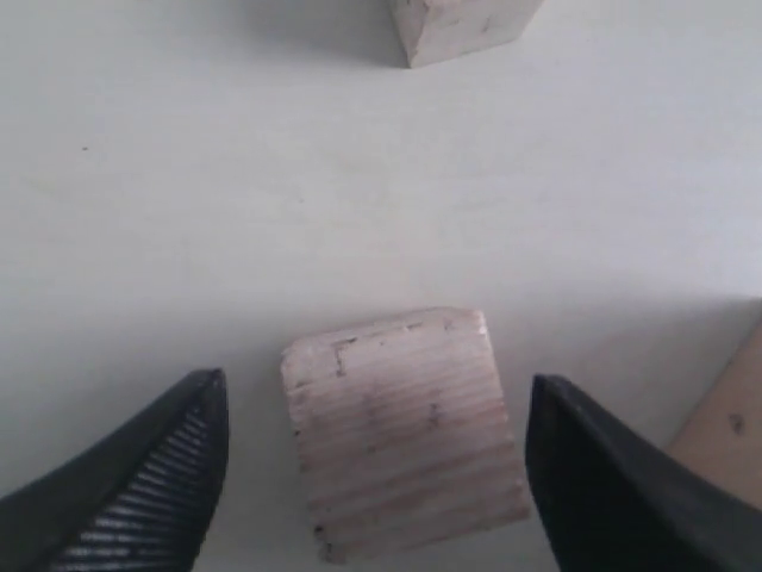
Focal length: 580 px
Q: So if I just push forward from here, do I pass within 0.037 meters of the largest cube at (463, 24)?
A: No
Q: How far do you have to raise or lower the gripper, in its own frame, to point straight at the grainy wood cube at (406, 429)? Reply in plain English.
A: I'd say 0.014 meters down.
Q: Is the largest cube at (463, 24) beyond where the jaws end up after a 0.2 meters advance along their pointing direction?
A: No
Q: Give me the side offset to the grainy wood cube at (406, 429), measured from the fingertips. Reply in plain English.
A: My estimate is 0.005 meters right.
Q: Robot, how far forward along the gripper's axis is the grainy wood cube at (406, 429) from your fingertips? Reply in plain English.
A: About 0.014 meters.
